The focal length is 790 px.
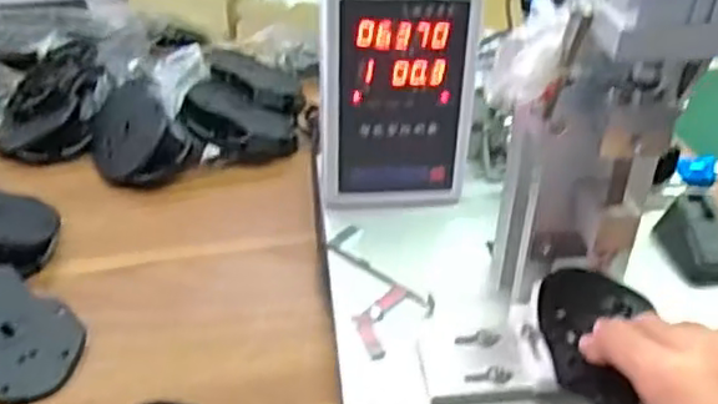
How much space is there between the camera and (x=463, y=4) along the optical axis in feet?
1.732

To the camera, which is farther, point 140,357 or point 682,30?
point 140,357

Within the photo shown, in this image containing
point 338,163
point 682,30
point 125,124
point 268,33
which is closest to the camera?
point 682,30

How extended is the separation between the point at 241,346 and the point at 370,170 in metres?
0.161

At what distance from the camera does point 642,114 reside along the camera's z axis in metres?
0.390

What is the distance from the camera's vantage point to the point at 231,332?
21.35 inches

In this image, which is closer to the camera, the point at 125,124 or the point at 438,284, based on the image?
the point at 438,284

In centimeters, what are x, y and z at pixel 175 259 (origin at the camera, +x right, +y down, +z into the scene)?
(-13.4, 4.3, 59.8)

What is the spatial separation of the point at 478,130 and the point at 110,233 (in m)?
0.302

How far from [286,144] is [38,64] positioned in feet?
0.948

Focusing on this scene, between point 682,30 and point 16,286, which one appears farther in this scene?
point 16,286

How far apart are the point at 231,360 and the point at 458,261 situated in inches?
6.68

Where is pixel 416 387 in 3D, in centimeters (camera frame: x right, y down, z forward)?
(3.5, 10.9, 46.6)

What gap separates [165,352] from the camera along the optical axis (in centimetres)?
52.3

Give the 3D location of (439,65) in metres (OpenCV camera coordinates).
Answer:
(0.058, -0.097, 0.552)

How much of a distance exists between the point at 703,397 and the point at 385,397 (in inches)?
7.27

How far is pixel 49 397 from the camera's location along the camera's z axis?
492 mm

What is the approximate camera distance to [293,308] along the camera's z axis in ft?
1.848

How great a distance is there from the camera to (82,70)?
750mm

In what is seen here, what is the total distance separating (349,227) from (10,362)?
0.234 m

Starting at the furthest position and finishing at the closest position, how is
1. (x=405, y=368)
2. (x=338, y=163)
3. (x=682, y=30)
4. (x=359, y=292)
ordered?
(x=338, y=163), (x=359, y=292), (x=405, y=368), (x=682, y=30)

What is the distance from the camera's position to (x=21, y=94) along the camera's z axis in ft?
2.483

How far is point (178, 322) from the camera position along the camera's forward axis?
54.5 cm
